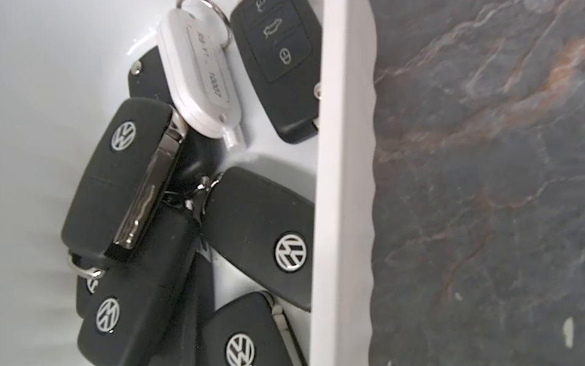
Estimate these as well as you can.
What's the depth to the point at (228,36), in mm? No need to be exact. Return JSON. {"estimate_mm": 196}
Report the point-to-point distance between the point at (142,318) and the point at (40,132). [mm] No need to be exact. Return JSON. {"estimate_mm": 95}
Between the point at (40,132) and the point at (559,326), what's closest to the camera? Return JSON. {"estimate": "point at (559,326)"}
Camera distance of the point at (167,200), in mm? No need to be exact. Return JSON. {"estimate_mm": 168}
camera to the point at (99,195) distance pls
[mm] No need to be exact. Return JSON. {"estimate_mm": 163}
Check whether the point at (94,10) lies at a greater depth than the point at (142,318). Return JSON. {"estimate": true}
